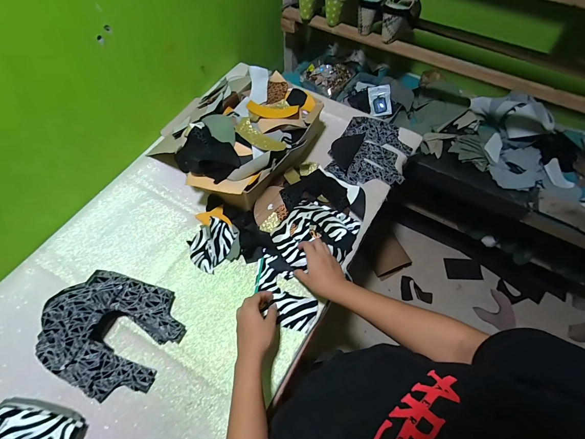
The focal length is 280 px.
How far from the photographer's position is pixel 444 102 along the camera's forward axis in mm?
938

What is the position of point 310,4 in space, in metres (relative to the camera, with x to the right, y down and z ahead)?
(0.049, -0.595, 0.789)

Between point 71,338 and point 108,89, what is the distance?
49.4 cm

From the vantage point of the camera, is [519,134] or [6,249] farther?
[519,134]

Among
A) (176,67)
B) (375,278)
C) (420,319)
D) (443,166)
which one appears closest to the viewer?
(420,319)

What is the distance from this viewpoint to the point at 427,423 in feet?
0.616

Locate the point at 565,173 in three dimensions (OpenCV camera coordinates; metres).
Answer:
(0.845, -0.142, 0.882)

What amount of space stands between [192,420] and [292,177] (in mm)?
515

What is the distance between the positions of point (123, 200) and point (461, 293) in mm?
1421

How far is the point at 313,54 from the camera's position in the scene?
1.250m

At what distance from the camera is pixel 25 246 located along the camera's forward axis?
0.605 meters

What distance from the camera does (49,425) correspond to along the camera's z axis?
1.458 ft

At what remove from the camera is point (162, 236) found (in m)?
0.648

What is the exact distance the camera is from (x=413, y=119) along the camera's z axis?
3.249ft

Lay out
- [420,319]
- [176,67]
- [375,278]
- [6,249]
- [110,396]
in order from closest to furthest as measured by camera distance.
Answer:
[420,319] → [110,396] → [6,249] → [176,67] → [375,278]

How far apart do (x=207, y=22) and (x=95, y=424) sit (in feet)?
2.974

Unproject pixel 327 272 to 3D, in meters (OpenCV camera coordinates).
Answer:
(0.064, 0.097, 0.517)

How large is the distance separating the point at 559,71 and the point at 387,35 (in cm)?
47.8

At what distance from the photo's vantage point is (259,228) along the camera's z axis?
2.071 ft

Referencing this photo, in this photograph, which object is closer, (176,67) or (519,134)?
(176,67)

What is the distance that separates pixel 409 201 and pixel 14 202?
1.309 meters

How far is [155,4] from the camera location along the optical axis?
1.966 ft

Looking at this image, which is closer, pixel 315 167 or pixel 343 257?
pixel 343 257
